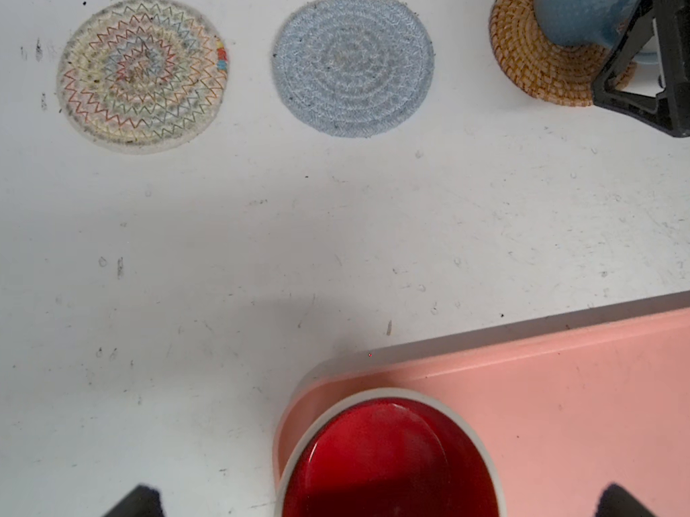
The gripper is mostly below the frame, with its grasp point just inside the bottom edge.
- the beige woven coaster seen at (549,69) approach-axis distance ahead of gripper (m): 0.269
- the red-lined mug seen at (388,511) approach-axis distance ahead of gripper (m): 0.086
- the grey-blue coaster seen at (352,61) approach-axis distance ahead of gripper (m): 0.259
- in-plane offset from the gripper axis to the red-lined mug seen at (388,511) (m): 0.007 to the right, 0.126 down
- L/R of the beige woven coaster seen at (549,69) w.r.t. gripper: right
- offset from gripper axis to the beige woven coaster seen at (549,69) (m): 0.121 to the right, 0.051 up
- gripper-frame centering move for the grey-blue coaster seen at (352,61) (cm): 1.4 to the left, 5.7 up
